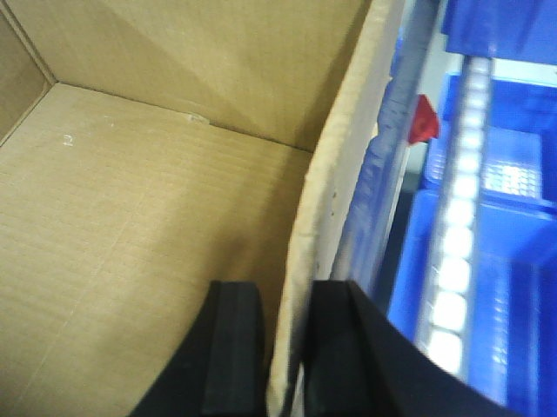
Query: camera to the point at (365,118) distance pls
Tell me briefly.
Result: Somewhere near 155 millimeters.
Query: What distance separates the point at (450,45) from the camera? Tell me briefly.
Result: 543 millimeters, roughly.
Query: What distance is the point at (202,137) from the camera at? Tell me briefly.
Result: Close to 351 millimeters.
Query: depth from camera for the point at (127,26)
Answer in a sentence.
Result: That's 292 millimeters.
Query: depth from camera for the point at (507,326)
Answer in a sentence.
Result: It's about 846 millimeters away.
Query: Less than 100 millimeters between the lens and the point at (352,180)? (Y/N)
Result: N
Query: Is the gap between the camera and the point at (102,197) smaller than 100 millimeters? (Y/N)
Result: N
